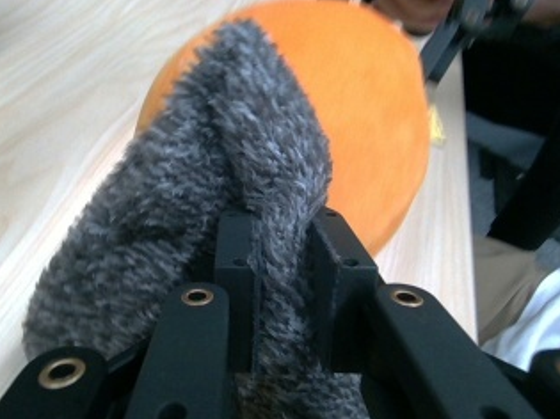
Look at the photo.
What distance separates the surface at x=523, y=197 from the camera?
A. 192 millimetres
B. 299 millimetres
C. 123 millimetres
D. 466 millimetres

D

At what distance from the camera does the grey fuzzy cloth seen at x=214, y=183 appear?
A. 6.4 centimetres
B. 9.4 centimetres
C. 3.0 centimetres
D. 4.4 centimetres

B

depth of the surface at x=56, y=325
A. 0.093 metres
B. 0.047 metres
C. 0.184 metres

A

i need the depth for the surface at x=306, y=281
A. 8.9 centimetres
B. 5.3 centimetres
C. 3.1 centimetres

A

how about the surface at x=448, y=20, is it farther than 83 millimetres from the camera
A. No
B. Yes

B

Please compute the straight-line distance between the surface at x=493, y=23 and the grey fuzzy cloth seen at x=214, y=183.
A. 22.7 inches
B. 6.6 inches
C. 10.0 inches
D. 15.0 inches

B

